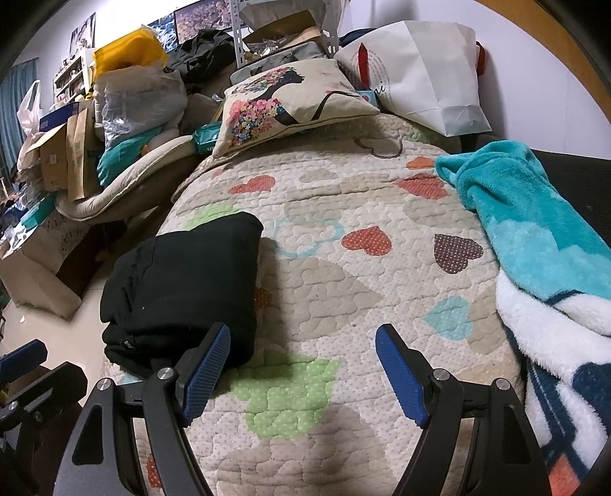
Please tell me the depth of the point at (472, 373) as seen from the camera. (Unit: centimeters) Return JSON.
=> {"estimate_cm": 15.0}
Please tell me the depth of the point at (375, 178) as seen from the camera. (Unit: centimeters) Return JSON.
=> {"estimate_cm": 38.9}
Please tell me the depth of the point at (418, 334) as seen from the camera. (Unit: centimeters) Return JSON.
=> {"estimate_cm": 19.4}
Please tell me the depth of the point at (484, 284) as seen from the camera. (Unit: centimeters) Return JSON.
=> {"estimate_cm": 21.4}
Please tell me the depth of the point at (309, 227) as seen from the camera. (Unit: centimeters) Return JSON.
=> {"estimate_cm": 32.8}
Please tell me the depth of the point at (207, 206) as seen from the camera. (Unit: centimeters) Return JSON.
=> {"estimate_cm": 40.6}
